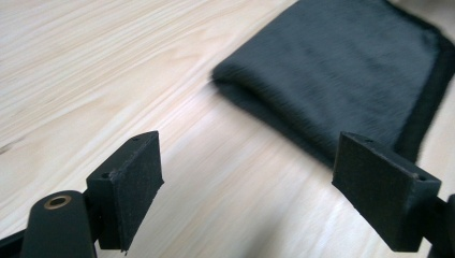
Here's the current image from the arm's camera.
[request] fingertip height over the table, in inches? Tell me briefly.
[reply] The tool tip's height over the table is 1.6 inches.
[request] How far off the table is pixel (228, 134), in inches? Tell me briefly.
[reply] Relative to the table, the height of pixel (228, 134) is 0.0 inches.
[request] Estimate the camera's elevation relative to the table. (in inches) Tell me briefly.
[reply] The camera is 5.5 inches above the table.
